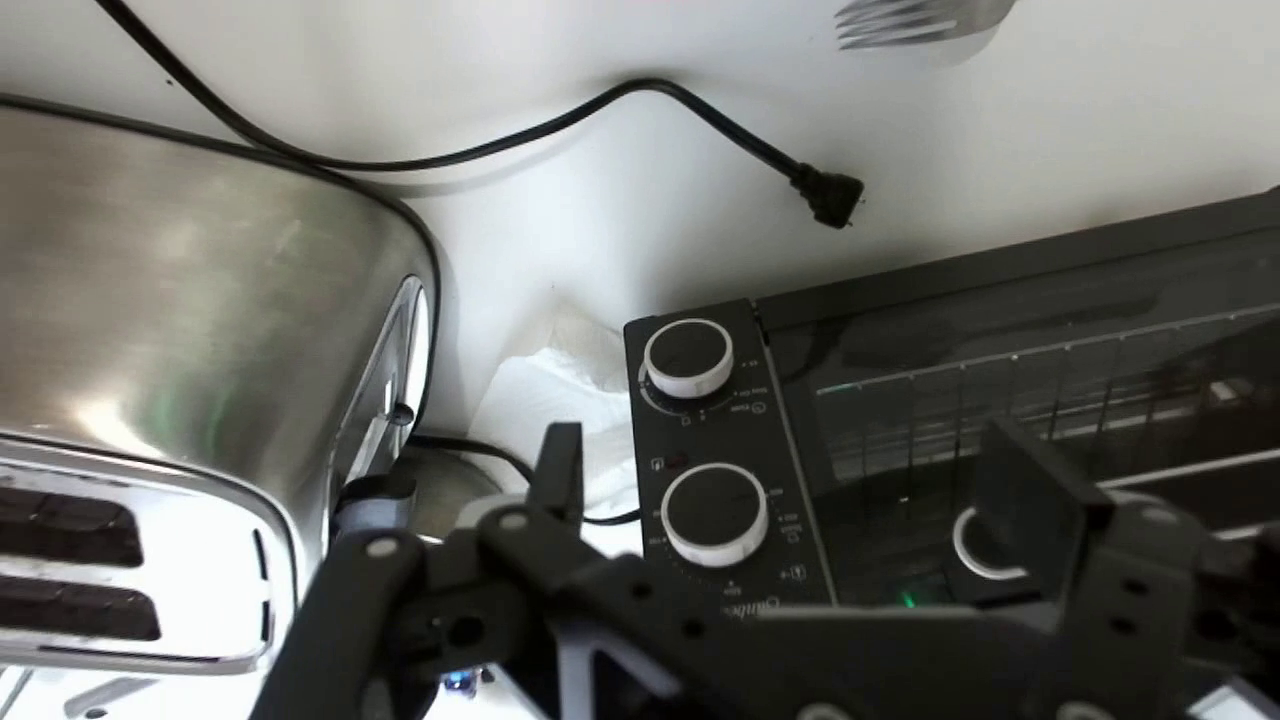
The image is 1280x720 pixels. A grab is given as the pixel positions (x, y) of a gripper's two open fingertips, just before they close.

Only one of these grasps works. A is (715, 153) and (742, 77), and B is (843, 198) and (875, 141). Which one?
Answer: A

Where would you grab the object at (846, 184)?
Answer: [[743, 161], [777, 106]]

